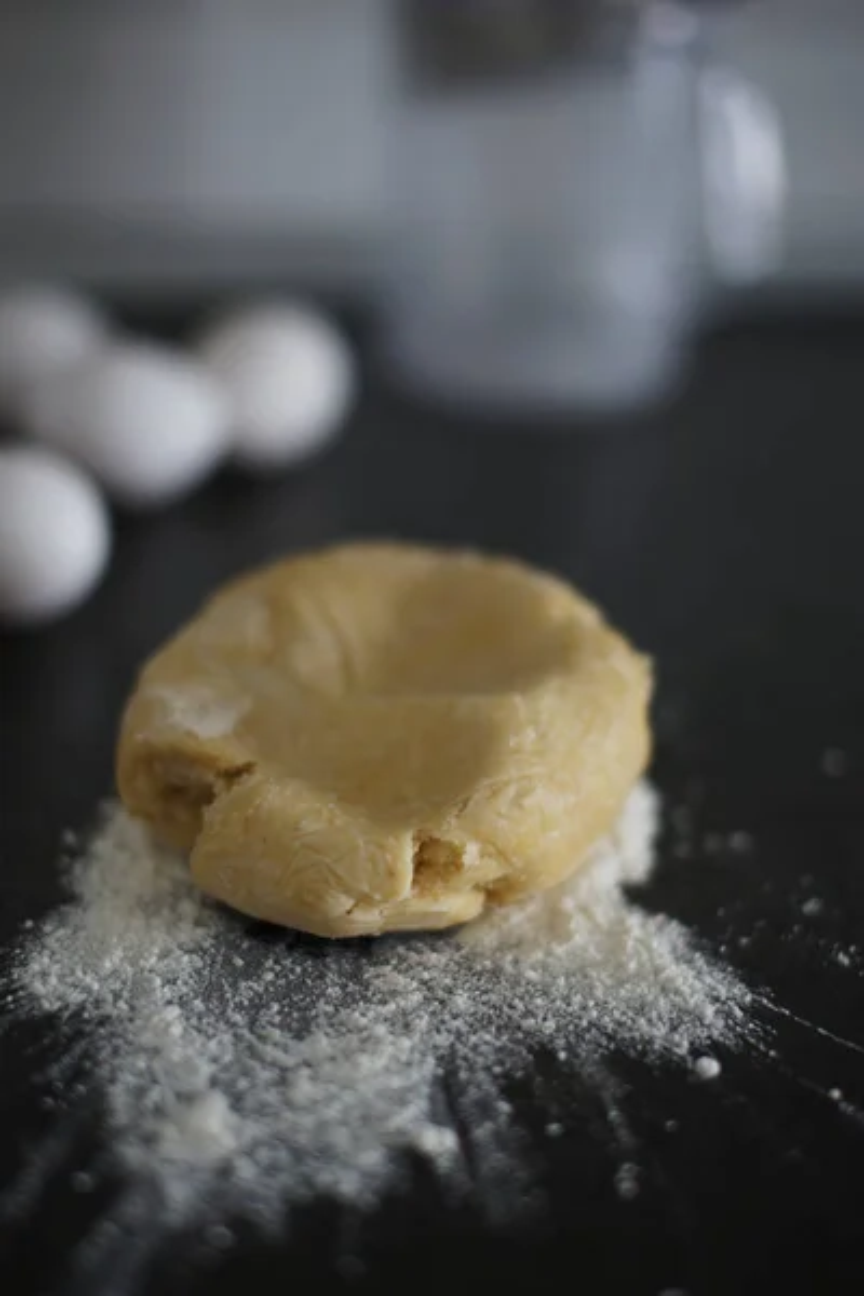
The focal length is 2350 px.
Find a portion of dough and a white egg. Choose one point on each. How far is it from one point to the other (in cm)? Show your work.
Portion of dough: at (387, 739), depth ≈ 51.8 cm
White egg: at (135, 420), depth ≈ 66.5 cm
Gap in the image plane ≈ 11.2 cm
Depth gap = 66.5 - 51.8 = 14.7 cm
Distance = sqrt(gap in the image plane^2 + depth gap^2) = sqrt(11.2^2 + 14.7^2) = 18.5 cm
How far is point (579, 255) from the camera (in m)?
0.779
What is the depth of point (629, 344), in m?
0.776
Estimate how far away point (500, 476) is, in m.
0.720
